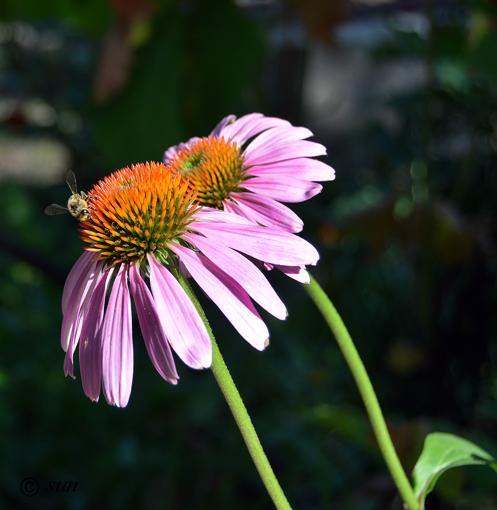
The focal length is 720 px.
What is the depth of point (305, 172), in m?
0.194
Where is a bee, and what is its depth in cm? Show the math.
Pixel: (72, 202)
Edge pixels: (72, 215), (73, 172)
Size in pixels = √((73 - 72)² + (215 - 172)²) = 43 px
Real size ≈ 1.3 cm
Depth = focal length · real size / size in pixels = 720 · 1.3 / 43 = 21.8 cm
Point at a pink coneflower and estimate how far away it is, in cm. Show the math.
Pixel: (156, 256)
Edge pixels: (63, 344), (248, 222)
Size in pixels = √((248 - 63)² + (344 - 222)²) = 222 px
Real size ≈ 5.6 cm
Depth = focal length · real size / size in pixels = 720 · 5.6 / 222 = 18.2 cm
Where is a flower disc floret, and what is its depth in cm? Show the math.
Pixel: (137, 212)
Edge pixels: (84, 248), (187, 181)
Size in pixels = √((187 - 84)² + (248 - 181)²) = 123 px
Real size ≈ 3.4 cm
Depth = focal length · real size / size in pixels = 720 · 3.4 / 123 = 19.9 cm
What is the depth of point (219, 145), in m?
0.211
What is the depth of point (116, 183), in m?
0.205
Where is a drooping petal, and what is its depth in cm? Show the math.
Pixel: (118, 343)
Edge pixels: (116, 405), (122, 263)
Size in pixels = √((122 - 116)² + (405 - 263)²) = 142 px
Real size ≈ 3.4 cm
Depth = focal length · real size / size in pixels = 720 · 3.4 / 142 = 17.2 cm
